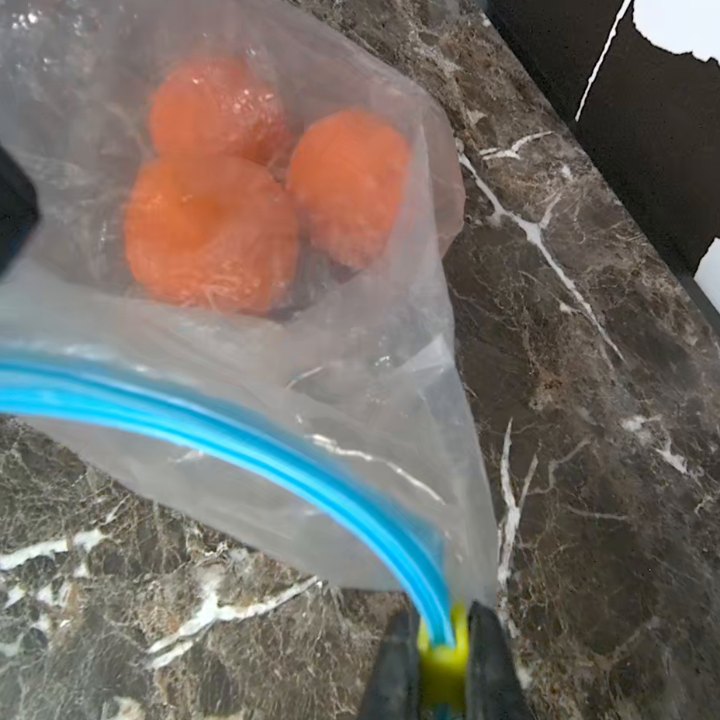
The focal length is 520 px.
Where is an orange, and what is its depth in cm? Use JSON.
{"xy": [210, 216], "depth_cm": 22.6}
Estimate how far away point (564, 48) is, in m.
0.45
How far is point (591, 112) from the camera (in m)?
0.44
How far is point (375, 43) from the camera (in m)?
0.41
